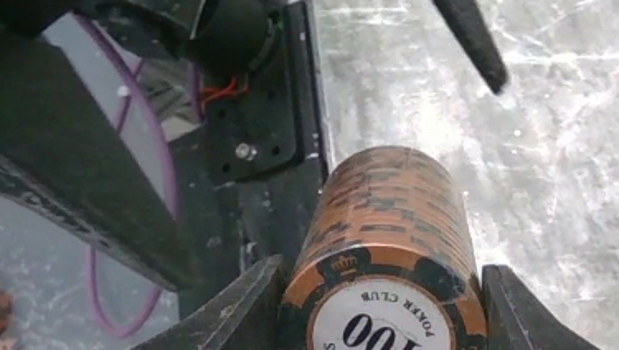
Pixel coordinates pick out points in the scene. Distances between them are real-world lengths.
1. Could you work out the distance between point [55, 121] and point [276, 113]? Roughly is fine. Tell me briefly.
Somewhere around 31 centimeters.
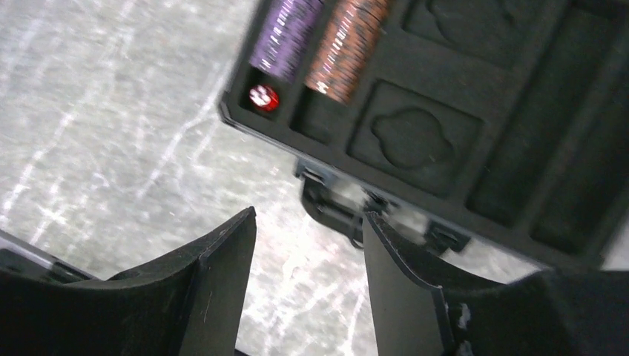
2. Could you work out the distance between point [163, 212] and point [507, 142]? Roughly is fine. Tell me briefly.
Somewhere around 36 centimeters.
